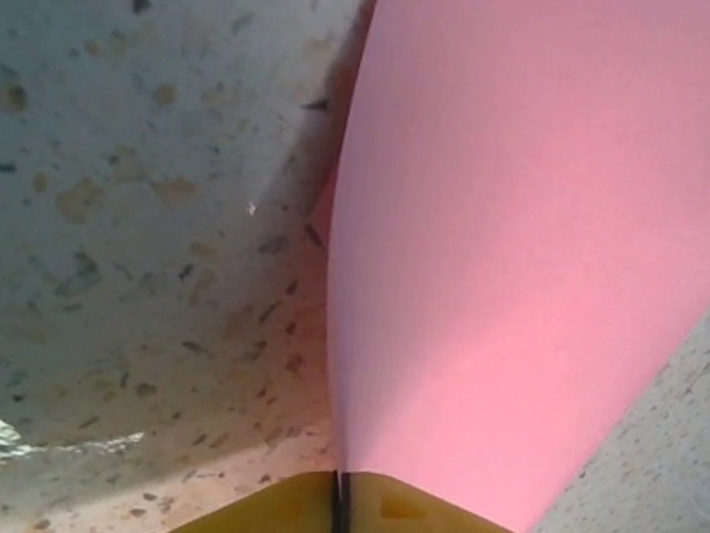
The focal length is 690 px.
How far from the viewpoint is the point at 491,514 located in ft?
0.53

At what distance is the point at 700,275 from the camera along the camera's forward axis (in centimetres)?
14.6

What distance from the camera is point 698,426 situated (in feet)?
0.72

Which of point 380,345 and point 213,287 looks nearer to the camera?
point 213,287

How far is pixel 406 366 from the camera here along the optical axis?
105mm

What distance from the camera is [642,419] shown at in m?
0.19

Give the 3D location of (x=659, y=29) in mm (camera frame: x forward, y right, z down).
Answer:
(93, 41, -32)

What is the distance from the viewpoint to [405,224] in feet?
0.28

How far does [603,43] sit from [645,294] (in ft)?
0.21

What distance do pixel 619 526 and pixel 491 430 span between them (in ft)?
0.46

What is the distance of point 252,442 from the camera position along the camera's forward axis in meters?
0.10

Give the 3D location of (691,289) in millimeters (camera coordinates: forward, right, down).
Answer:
(148, 72, 5)

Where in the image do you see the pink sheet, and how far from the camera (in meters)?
(596,153), 0.101 meters

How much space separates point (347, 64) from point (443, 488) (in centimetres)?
9.7

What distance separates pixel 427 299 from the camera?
0.10 m

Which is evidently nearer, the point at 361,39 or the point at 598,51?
the point at 361,39

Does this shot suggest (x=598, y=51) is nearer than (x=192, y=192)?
No

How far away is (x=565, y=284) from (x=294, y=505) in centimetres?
6.3
